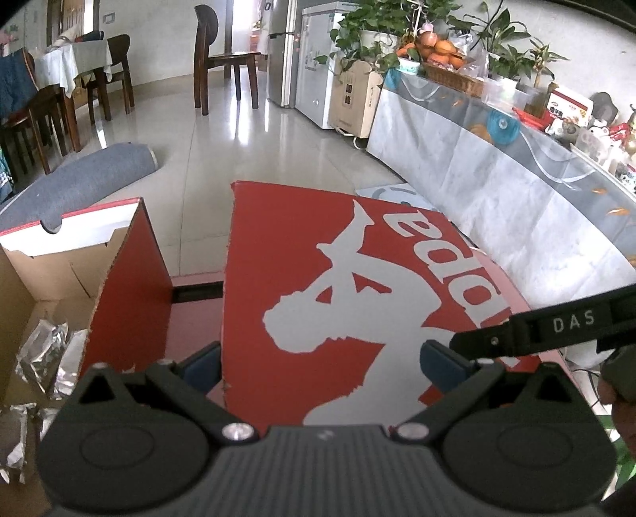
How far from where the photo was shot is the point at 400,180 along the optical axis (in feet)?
3.715

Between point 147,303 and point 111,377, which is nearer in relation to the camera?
point 111,377

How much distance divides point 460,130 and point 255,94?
1538 millimetres

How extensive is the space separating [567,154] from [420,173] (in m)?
0.590

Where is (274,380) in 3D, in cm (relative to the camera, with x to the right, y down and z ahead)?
(-2.5, 5.1, 13.6)

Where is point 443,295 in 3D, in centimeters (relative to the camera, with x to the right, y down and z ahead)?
(9.0, 1.6, 21.6)

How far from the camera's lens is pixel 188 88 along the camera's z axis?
2319 millimetres

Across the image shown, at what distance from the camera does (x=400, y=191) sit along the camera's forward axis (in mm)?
1037

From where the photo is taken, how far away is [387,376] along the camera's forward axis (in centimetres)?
15.0

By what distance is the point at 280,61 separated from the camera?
170.5cm

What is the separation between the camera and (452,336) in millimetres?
169

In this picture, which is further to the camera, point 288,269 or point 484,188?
point 484,188

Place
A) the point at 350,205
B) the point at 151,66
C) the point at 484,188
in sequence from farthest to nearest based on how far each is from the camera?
the point at 151,66 → the point at 484,188 → the point at 350,205

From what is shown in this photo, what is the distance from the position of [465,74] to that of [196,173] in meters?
1.054

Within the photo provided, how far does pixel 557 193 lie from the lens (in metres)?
0.530

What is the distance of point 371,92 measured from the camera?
3.558 feet

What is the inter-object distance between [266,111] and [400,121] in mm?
1088

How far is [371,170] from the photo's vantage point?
117.7 centimetres

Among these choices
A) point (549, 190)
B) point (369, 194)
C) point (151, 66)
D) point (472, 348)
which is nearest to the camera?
point (472, 348)

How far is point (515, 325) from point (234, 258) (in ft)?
0.529

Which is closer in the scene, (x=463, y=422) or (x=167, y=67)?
(x=463, y=422)

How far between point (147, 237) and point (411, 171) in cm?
102.7

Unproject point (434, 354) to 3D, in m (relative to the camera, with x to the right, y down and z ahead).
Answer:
(0.048, 0.035, 0.121)
